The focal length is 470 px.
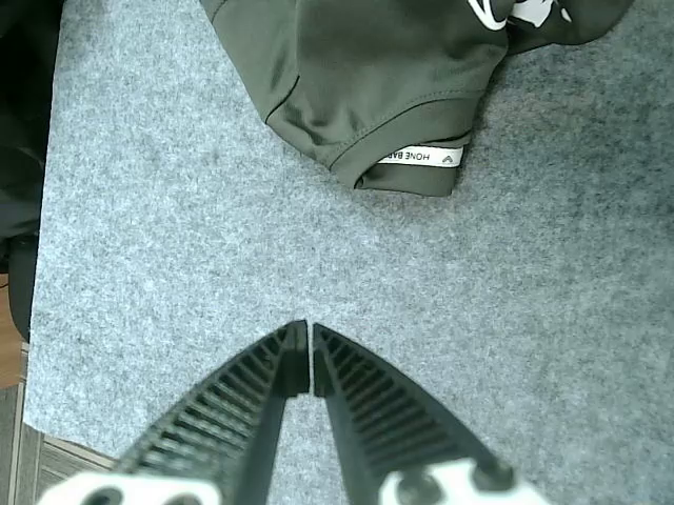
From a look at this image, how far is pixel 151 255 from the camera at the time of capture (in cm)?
34.7

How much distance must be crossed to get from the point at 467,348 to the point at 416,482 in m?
0.210

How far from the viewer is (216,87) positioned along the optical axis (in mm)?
321

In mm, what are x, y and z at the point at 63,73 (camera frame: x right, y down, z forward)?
(-209, -139, 367)

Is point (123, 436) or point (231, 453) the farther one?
point (123, 436)

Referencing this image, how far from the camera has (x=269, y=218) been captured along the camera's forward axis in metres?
0.313

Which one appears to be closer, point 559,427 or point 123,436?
point 559,427

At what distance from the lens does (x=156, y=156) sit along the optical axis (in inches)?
13.44

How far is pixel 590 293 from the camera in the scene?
25.1cm

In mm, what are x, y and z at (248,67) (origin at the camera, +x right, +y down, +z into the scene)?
(-54, -116, 298)

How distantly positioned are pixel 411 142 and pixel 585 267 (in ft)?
0.370

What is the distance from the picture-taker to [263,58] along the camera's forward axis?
293 millimetres

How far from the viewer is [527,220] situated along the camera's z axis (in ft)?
0.852

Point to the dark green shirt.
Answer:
[390,73]

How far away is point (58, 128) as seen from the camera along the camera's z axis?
0.371 meters

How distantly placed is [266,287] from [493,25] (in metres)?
0.200

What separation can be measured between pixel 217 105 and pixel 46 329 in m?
0.231

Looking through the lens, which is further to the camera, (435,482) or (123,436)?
(123,436)
